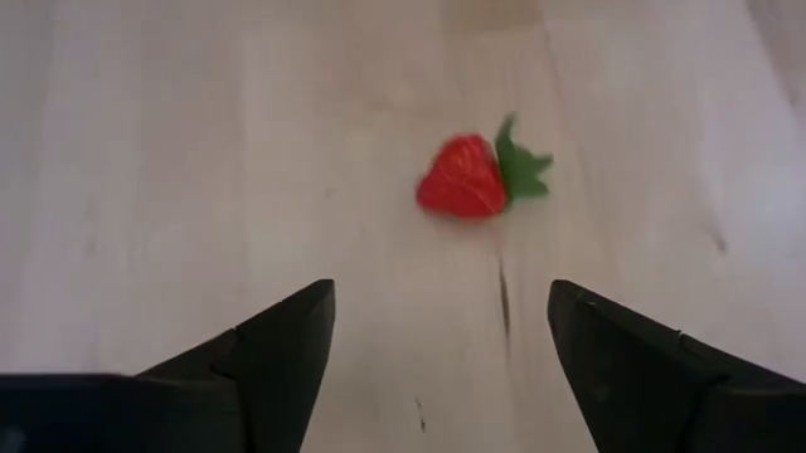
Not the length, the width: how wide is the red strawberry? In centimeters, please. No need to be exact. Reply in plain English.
Best guess: 3 cm.
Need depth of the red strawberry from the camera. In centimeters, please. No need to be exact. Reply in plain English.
Its depth is about 14 cm.
